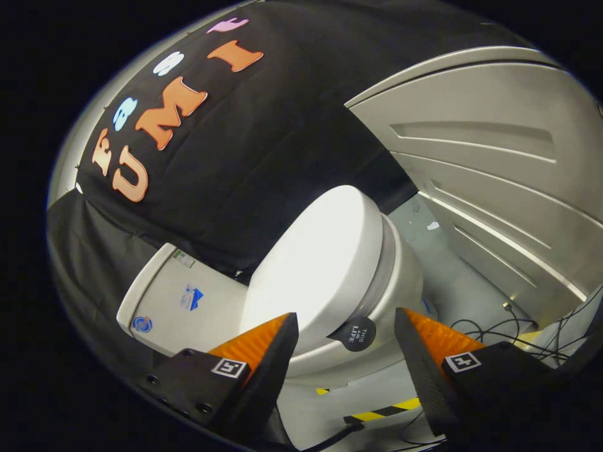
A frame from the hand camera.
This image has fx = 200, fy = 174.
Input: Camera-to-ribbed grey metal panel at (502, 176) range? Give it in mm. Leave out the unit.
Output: 107
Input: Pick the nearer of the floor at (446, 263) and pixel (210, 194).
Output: floor at (446, 263)
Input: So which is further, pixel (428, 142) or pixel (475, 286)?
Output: pixel (475, 286)
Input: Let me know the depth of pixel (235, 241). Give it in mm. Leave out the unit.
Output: 1409
